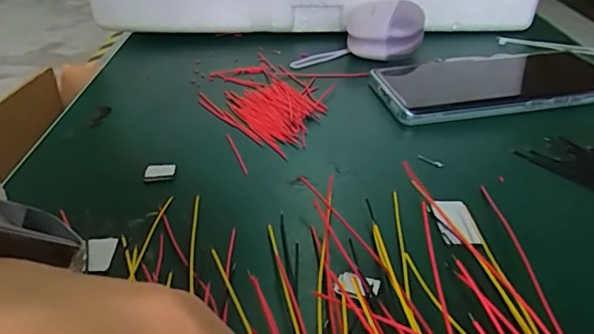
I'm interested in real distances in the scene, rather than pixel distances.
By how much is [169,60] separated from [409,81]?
0.20 meters

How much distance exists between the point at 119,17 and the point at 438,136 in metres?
0.28

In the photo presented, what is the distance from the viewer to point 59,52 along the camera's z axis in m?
2.46

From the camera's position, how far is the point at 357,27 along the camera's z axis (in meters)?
0.40

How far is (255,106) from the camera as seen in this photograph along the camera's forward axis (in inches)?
12.76

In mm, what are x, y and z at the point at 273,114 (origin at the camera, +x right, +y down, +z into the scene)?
(-15, -33, 312)

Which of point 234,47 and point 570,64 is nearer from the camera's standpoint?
point 570,64

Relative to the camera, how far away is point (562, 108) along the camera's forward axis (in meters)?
0.32

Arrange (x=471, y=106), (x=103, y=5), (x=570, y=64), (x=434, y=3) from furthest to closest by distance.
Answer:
1. (x=434, y=3)
2. (x=103, y=5)
3. (x=570, y=64)
4. (x=471, y=106)

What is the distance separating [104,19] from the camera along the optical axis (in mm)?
428

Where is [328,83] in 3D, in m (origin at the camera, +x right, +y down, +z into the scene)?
(0.023, -0.060, 0.364)

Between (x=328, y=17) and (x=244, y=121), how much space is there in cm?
16.2

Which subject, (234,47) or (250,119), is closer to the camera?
(250,119)

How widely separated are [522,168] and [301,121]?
12.5cm

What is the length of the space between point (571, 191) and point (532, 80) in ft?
0.48

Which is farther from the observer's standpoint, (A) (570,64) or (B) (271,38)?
(B) (271,38)

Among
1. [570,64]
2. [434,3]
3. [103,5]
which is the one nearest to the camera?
[570,64]

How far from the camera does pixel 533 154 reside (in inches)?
10.80

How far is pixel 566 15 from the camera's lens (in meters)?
0.48

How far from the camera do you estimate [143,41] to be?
43.9 centimetres

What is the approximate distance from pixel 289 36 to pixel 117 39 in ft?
7.78

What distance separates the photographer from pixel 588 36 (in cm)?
42.2

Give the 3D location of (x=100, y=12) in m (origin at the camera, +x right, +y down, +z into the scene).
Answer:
(-0.167, -0.131, 0.426)
